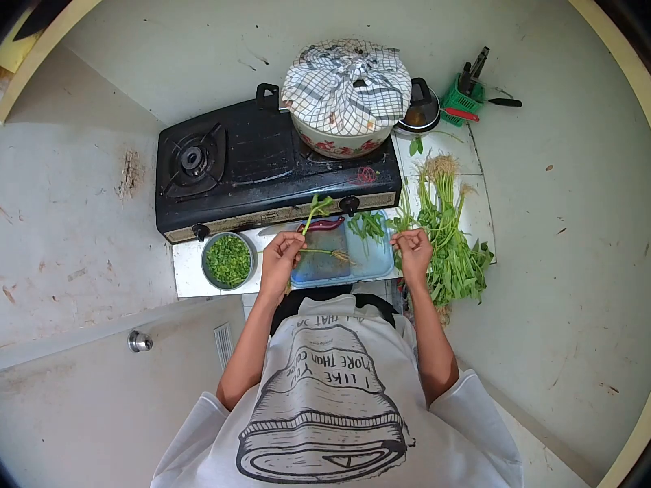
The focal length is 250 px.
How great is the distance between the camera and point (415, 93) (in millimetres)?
458

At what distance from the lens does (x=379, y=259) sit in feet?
2.301

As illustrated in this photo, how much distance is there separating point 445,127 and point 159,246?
1036mm

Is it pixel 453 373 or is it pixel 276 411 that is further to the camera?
pixel 453 373

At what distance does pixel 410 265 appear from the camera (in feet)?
1.716

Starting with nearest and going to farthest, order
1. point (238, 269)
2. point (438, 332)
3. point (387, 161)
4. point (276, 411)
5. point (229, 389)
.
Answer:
point (276, 411)
point (229, 389)
point (438, 332)
point (387, 161)
point (238, 269)

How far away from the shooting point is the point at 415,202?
0.724 metres

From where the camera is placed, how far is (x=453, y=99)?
62.9 cm

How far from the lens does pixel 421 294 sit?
498 millimetres

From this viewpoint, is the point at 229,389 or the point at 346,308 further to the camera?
the point at 346,308

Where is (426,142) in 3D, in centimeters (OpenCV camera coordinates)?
(33.6, -34.1, 73.9)

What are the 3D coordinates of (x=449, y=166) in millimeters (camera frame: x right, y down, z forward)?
(376, -238, 670)

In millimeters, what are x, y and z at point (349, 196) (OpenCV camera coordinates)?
(61, -120, 622)

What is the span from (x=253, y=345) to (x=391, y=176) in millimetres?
502

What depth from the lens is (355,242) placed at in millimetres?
711

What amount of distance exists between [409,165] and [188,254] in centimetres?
76.3

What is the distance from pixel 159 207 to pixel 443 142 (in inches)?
36.70

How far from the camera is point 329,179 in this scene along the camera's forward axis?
0.612 metres

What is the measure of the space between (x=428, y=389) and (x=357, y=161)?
545mm

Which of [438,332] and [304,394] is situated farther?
[438,332]

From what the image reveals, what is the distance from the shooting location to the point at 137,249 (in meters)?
0.557

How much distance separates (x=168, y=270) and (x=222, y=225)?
265 mm

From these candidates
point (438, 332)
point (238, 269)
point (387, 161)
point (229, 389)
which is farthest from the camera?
point (238, 269)
